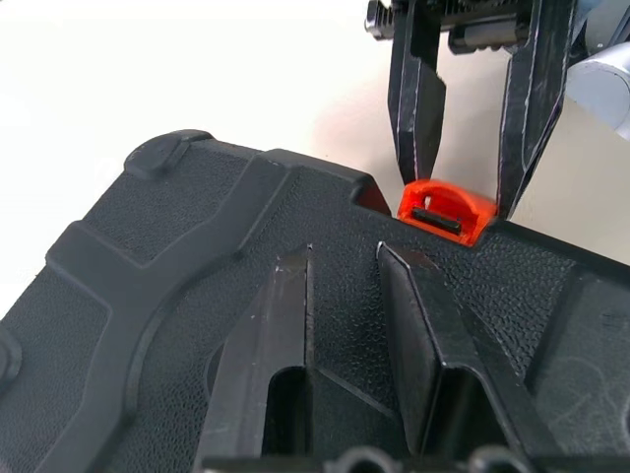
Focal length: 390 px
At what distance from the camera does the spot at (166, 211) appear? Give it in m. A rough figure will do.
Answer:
0.14 m
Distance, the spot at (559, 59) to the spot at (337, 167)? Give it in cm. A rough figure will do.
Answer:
7 cm
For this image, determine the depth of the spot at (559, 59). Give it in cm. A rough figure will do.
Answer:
11 cm
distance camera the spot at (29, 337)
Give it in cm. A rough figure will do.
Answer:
13 cm
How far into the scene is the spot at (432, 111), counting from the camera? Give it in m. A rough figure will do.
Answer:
0.14 m
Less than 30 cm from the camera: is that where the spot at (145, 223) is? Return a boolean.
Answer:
True
